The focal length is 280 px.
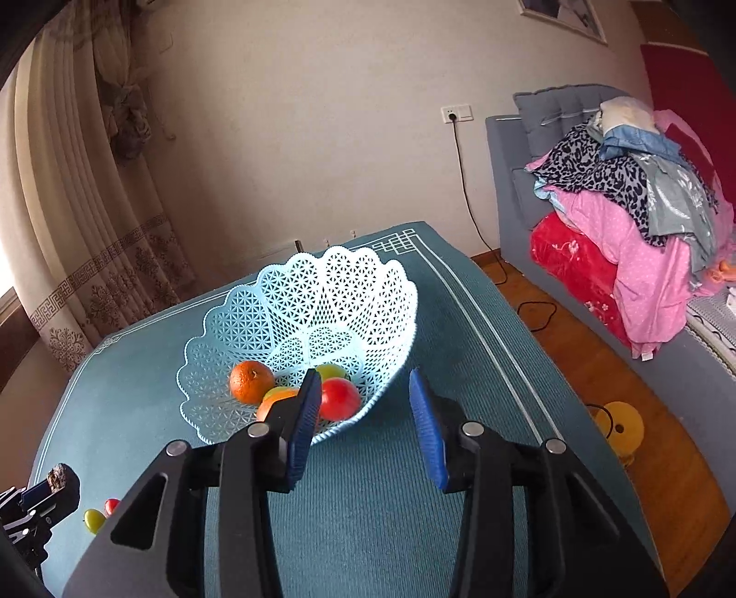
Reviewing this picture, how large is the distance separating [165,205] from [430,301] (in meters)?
1.456

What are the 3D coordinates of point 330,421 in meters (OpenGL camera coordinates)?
(-0.022, -0.076, -0.169)

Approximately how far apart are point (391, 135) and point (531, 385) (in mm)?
1348

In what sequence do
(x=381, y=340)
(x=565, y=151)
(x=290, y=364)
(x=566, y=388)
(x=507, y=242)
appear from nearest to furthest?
(x=566, y=388), (x=381, y=340), (x=290, y=364), (x=565, y=151), (x=507, y=242)

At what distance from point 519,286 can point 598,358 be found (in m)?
0.626

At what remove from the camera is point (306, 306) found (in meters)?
0.300

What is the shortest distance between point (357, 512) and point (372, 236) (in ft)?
1.346

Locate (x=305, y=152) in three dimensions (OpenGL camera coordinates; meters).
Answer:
(-0.280, 0.704, -1.172)

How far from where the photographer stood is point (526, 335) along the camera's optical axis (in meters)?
0.216

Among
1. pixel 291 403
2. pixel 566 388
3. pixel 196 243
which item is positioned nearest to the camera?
pixel 291 403

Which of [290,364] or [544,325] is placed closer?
[290,364]

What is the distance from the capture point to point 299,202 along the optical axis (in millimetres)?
1288

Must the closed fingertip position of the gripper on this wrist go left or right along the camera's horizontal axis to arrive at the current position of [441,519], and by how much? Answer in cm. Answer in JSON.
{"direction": "right", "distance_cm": 4.3}

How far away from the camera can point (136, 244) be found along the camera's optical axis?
0.823 m

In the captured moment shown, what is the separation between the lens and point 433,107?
1.147m

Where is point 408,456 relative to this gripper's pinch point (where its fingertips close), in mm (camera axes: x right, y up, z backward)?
(27, -65, -36)

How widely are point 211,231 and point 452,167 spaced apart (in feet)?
4.269

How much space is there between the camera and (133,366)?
33.5cm

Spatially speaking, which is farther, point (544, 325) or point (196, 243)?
point (196, 243)

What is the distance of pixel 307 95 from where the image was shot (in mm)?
1030

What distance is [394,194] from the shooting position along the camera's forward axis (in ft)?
4.446

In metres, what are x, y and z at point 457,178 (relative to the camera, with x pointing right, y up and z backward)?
(0.493, 0.671, -1.360)

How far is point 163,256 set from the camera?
111.5 centimetres

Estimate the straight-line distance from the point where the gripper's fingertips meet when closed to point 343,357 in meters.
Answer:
0.120

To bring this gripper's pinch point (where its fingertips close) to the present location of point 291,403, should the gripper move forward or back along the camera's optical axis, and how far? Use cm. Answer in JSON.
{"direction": "back", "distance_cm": 3.7}

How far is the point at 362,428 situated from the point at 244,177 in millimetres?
1325

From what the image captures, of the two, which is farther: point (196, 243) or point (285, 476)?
point (196, 243)
